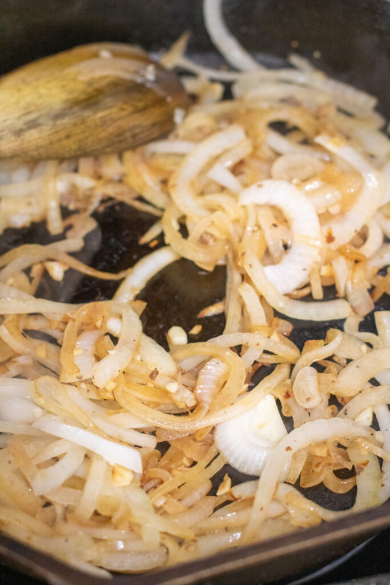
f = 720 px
What's the distance from my viewpoint to the sliced onion at (286, 456)? Report lengths in cm. Round it. Digits only.

29

